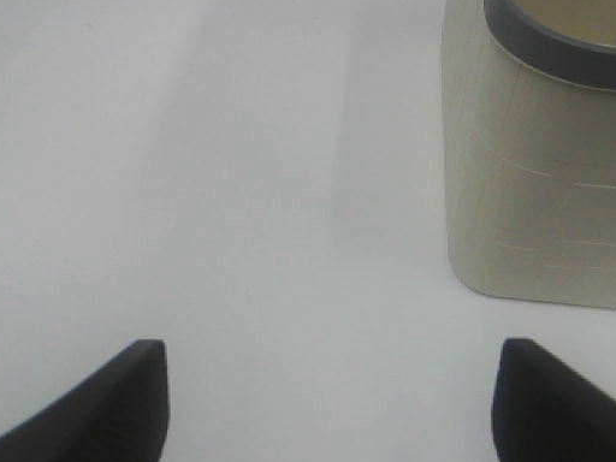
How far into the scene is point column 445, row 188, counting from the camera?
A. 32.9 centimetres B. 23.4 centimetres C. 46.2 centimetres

C

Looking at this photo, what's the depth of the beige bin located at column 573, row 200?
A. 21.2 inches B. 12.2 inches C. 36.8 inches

B

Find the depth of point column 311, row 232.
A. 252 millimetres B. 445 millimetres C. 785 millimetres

B

